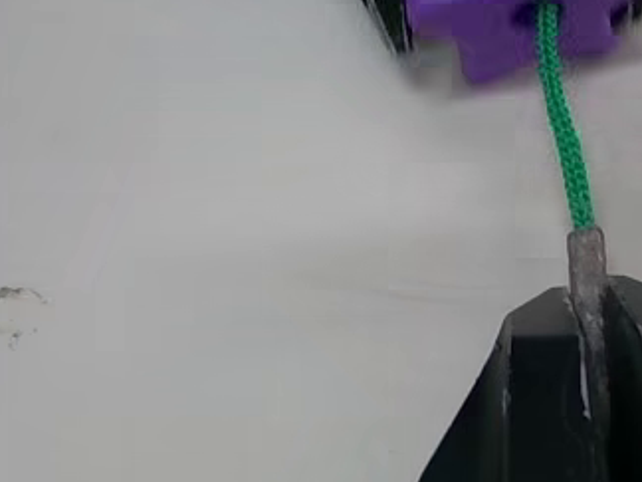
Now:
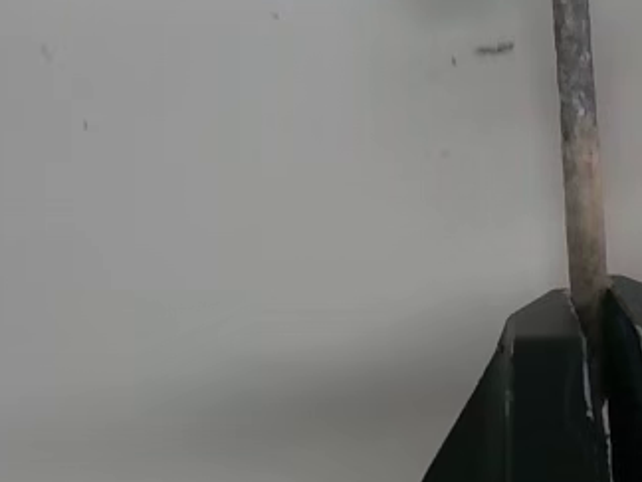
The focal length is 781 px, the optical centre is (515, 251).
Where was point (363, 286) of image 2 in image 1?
[464, 217]
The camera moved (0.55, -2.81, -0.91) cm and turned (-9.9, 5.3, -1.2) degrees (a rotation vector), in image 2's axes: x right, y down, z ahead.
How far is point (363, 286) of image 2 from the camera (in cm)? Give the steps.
In image 1: (464, 217)
Lens distortion: small
Corrected for the turn = (464, 217) rotated by (9.9, -5.3, 1.2) degrees = (391, 76)
Parallax in y = 76 - 286 = -210 px
Pixels from centre = 76 - 251 = -175 px
Depth = (focal length × move down - pixels from centre × move ahead) / parallax = (781 × (-2.81) - (-175) × (-0.91)) / (-210) = (-2194.61 - 159.25) / (-210) = -2353.86 / (-210) = 11.2 cm
